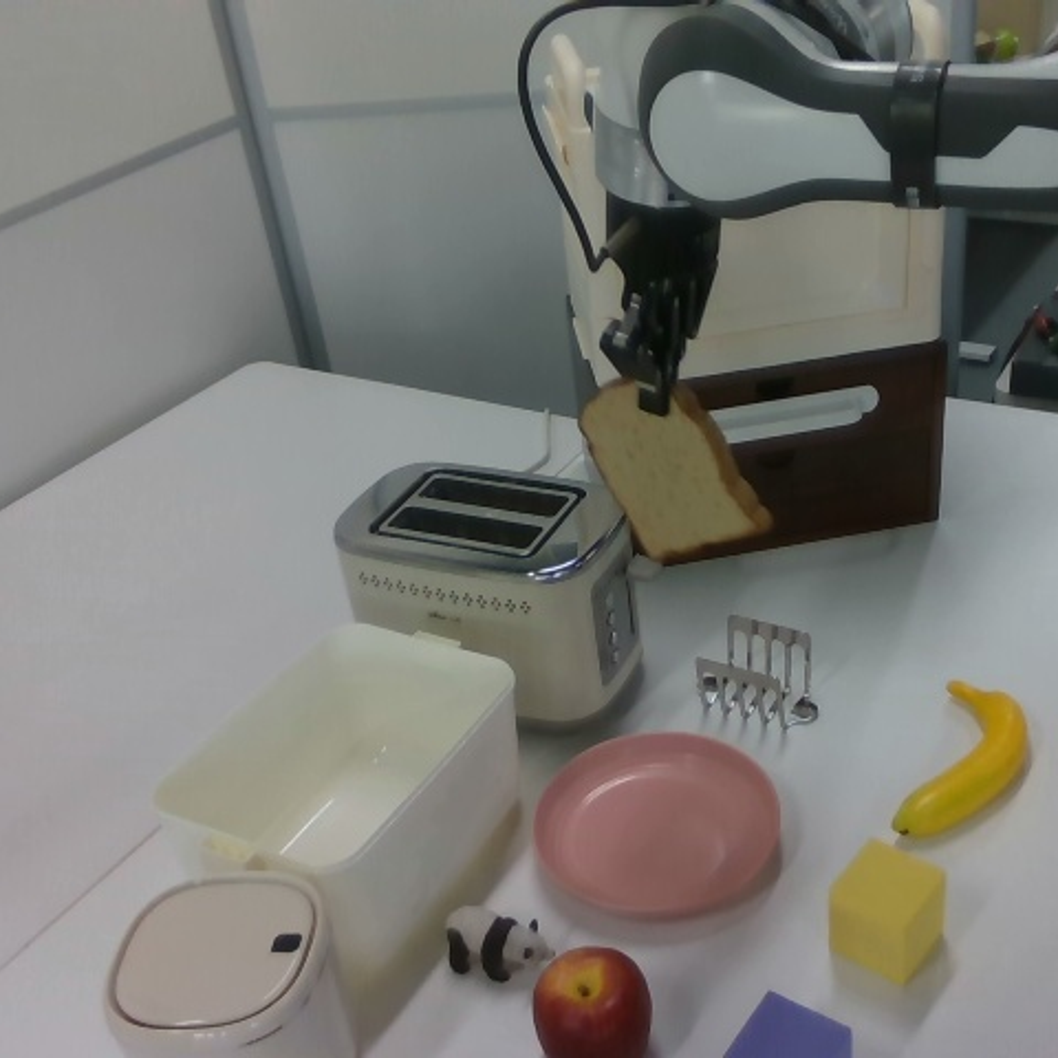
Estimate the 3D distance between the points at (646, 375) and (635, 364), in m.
0.021
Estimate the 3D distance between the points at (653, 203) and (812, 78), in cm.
19.4
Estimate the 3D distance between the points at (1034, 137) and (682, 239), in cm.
27.5
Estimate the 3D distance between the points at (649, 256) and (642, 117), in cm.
16.5
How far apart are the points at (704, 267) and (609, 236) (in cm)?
6.4
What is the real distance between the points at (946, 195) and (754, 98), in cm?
10.2
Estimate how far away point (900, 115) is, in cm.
62.1
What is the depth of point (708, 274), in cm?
93.7
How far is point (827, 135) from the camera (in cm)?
63.8
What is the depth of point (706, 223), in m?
0.836
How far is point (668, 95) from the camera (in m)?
0.657
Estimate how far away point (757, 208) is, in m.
0.686
